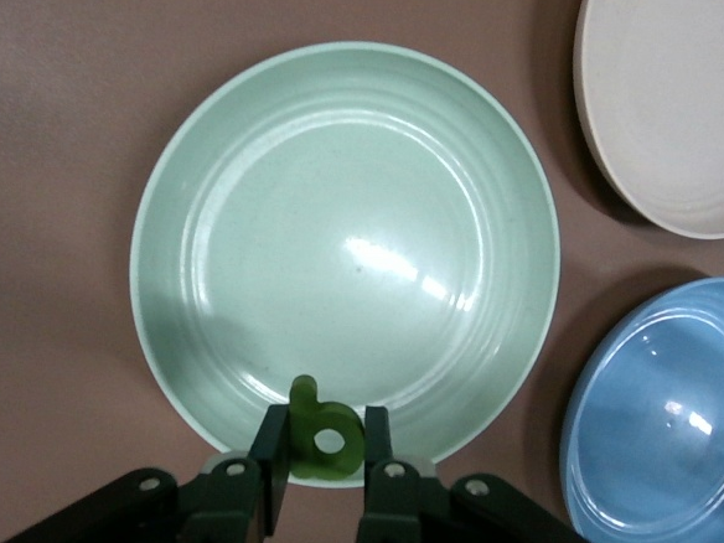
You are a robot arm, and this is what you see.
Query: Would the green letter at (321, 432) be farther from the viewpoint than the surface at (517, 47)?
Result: no
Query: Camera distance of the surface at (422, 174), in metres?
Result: 0.236 metres
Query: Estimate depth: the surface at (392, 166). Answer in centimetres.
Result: 23.1 centimetres
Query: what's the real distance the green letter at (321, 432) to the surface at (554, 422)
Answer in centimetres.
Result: 19.4 centimetres
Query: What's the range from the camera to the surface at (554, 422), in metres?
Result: 0.287 metres
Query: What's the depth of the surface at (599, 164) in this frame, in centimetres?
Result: 25.0 centimetres
